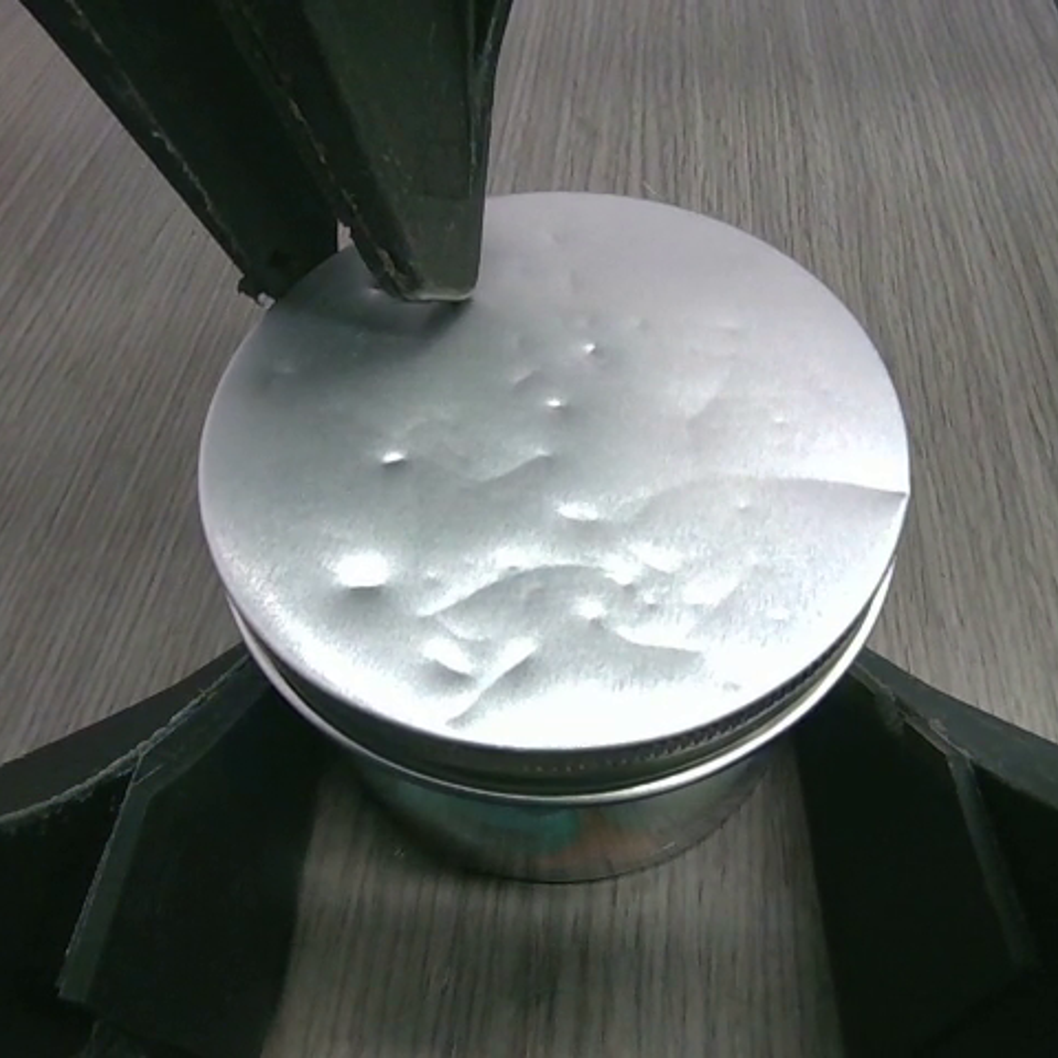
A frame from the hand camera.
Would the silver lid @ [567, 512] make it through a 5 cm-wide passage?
no
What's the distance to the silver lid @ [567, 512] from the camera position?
3.6 in from the camera.
